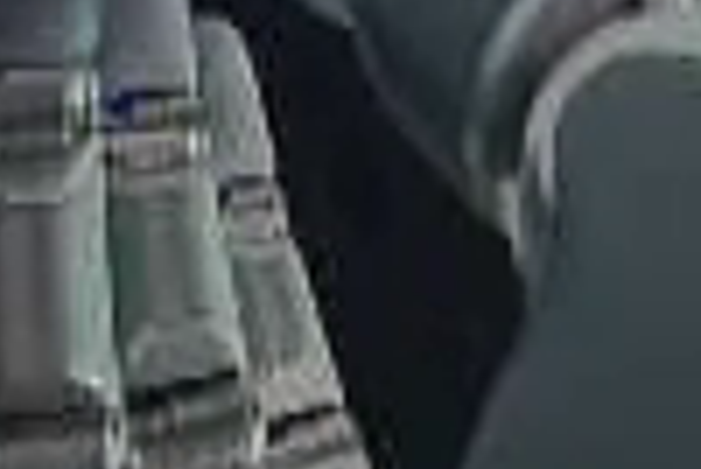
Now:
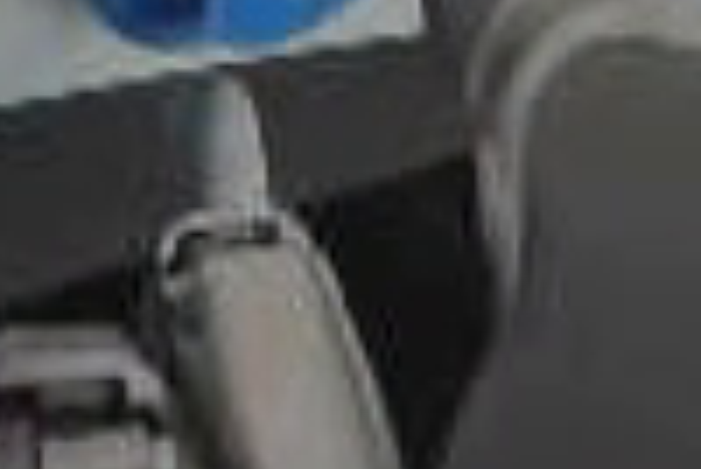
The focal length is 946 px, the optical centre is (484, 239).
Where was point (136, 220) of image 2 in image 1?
out of view
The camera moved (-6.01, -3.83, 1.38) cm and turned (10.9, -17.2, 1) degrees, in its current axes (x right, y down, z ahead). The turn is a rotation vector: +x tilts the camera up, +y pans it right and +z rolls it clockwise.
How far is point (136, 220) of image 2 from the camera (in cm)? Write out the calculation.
Match in image 1: out of view, so can't triangulate
Depth ≈ 23.0 cm
